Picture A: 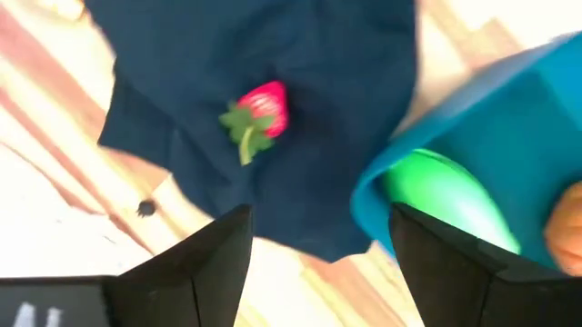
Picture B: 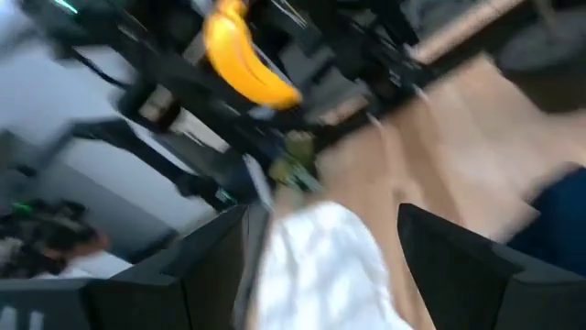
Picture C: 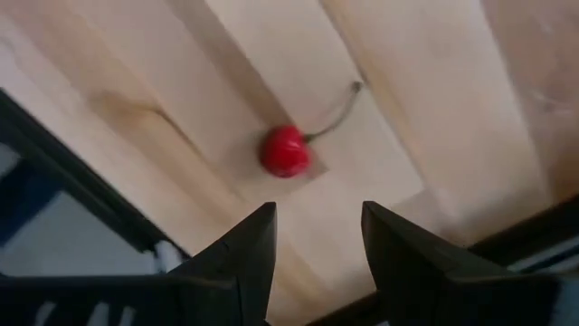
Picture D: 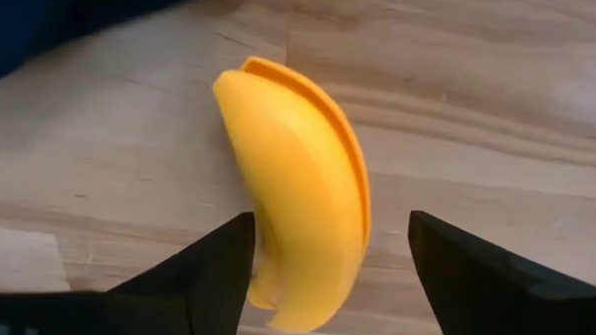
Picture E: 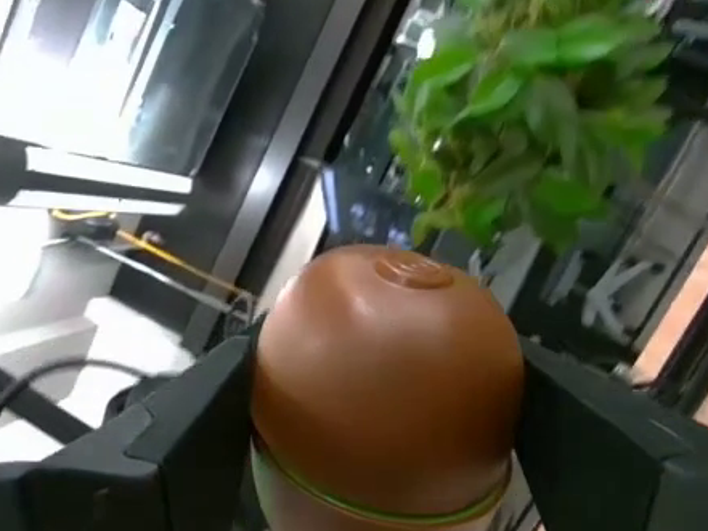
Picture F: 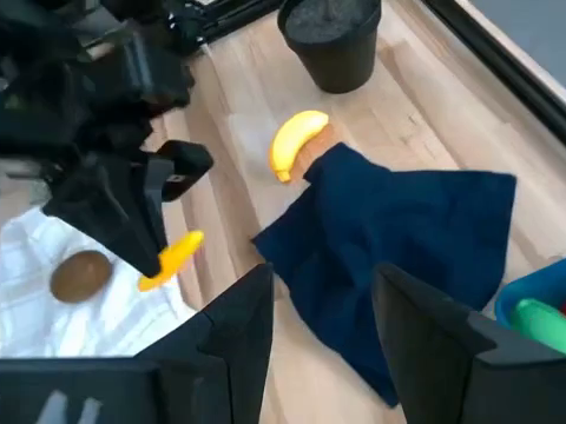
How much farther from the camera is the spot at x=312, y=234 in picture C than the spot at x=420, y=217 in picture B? 7.3 cm
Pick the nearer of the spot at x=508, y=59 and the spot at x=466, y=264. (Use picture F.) The spot at x=466, y=264
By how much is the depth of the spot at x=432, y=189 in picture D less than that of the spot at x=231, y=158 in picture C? 2.3 cm
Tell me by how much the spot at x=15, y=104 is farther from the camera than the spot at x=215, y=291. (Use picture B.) Approx. 267.6 cm
